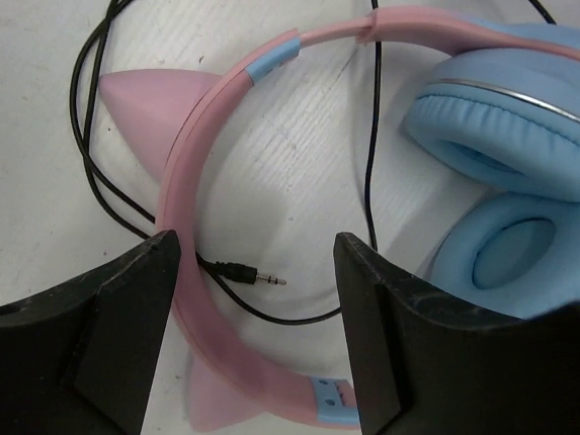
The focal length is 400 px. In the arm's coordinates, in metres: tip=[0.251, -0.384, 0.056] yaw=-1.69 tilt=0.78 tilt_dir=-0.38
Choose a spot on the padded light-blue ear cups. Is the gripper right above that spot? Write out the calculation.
Padded light-blue ear cups: pixel (519, 142)
Going straight down, the gripper lands at: (238, 221)
Gap right in the image ≈ 0.090 m
Gap up in the image ≈ 0.036 m
Image right, in the arm's axes = (cos(yaw), sin(yaw)) = (cos(-1.69), sin(-1.69)) = (-0.119, -0.993)
Image up, in the arm's axes = (-sin(yaw), cos(yaw)) = (0.993, -0.119)
Move = gap right × image right + gap up × image up = 0.090 × (-0.119, -0.993) + 0.036 × (0.993, -0.119) = (0.025, -0.094) m
Target = tip + move = (0.251, -0.384) + (0.025, -0.094) = (0.276, -0.478) m
Length of the move = √(0.025² + (-0.094)²) = 0.097 m
Lined up (within 0.02 m)? 0.097 ≥ 0.02, so no
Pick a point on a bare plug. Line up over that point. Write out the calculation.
Bare plug: pixel (256, 276)
Going straight down, the gripper lands at: (238, 221)
Gap right in the image ≈ 0.008 m
Gap up in the image ≈ -0.027 m
Image right, in the arm's axes = (cos(yaw), sin(yaw)) = (cos(-1.69), sin(-1.69)) = (-0.119, -0.993)
Image up, in the arm's axes = (-sin(yaw), cos(yaw)) = (0.993, -0.119)
Move = gap right × image right + gap up × image up = 0.008 × (-0.119, -0.993) + (-0.027) × (0.993, -0.119) = (-0.028, -0.005) m
Target = tip + move = (0.251, -0.384) + (-0.028, -0.005) = (0.223, -0.389) m
Length of the move = √((-0.028)² + (-0.005)²) = 0.028 m
Lined up before moving (within 0.02 m)? 0.028 ≥ 0.02, so no
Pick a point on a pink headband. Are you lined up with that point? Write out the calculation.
Pink headband: pixel (195, 142)
Going straight down, the gripper lands at: (238, 221)
Gap right in the image ≈ -0.019 m
Gap up in the image ≈ 0.036 m
Image right, in the arm's axes = (cos(yaw), sin(yaw)) = (cos(-1.69), sin(-1.69)) = (-0.119, -0.993)
Image up, in the arm's axes = (-sin(yaw), cos(yaw)) = (0.993, -0.119)
Move = gap right × image right + gap up × image up = -0.019 × (-0.119, -0.993) + 0.036 × (0.993, -0.119) = (0.038, 0.015) m
Target = tip + move = (0.251, -0.384) + (0.038, 0.015) = (0.289, -0.369) m
Length of the move = √(0.038² + 0.015²) = 0.041 m
Lined up (within 0.02 m)? 0.041 ≥ 0.02, so no
